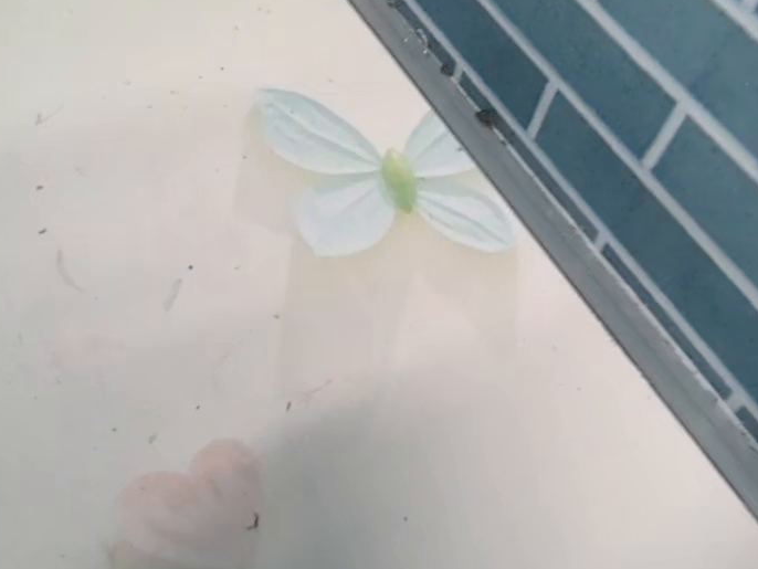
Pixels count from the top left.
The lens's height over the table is 21cm.
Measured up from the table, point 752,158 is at 5cm.
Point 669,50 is 6cm above the table.
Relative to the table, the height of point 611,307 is 0cm.
